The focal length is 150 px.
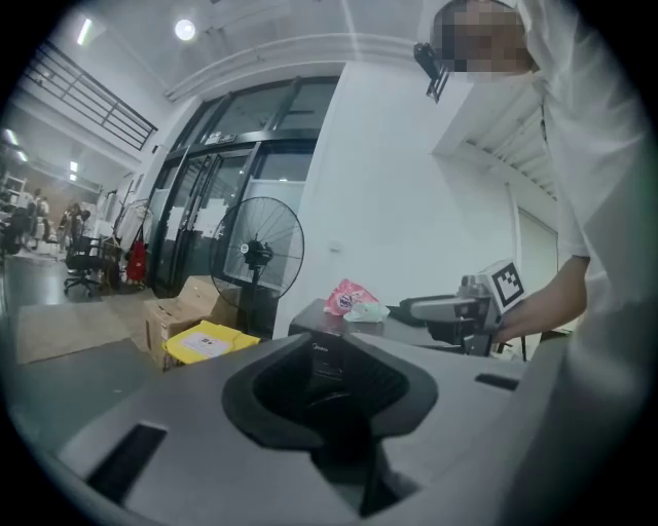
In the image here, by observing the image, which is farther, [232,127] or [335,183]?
[232,127]

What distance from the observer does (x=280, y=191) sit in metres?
1.749

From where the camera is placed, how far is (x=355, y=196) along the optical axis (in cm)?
128.8

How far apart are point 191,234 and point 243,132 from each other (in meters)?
1.965

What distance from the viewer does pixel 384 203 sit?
1.266 metres

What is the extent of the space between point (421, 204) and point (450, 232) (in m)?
0.381

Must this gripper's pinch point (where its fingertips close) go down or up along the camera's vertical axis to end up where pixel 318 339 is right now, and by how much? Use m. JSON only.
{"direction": "down", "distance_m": 0.175}

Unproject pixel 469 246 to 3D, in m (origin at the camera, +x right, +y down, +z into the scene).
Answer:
(1.325, -0.134, 1.183)

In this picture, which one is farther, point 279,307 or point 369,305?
point 279,307

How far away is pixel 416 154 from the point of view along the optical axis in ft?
4.214

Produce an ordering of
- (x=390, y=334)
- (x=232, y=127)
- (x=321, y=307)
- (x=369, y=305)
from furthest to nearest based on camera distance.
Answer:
(x=232, y=127), (x=321, y=307), (x=369, y=305), (x=390, y=334)

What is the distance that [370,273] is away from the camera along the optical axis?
4.024 ft

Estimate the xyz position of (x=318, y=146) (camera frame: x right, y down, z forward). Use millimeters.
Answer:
(-121, -1147, 1352)

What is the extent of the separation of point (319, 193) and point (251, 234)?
956 millimetres

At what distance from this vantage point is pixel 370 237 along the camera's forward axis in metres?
1.250

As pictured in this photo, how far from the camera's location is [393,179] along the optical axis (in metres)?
1.278

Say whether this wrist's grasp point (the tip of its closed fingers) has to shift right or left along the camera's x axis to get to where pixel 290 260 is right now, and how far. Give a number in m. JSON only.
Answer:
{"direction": "left", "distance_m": 0.340}

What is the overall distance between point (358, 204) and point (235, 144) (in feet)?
7.204

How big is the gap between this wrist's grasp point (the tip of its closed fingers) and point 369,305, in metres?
0.479

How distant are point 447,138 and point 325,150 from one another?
1.195 meters

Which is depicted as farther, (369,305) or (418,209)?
(418,209)

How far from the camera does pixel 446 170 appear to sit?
4.106 feet

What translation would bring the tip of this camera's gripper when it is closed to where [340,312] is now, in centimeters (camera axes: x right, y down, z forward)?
(3.5, 16.3, 50.2)

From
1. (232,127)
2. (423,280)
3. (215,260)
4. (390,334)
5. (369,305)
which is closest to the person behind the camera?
(390,334)

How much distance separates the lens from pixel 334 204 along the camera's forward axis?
4.244 feet

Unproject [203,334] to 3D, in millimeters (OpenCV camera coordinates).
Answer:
(-683, 401, 648)

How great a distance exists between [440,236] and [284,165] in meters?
2.038
